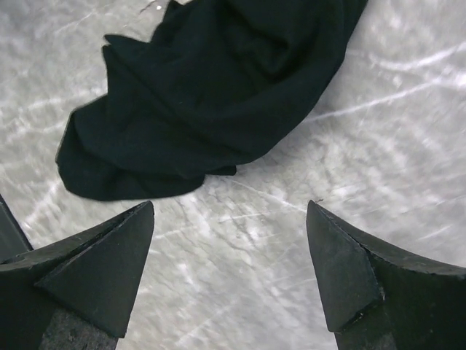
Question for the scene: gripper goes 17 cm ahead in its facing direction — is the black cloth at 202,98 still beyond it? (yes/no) no
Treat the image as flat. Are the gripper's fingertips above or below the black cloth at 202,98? below
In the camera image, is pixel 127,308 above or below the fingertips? below
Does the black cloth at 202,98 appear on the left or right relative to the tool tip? left
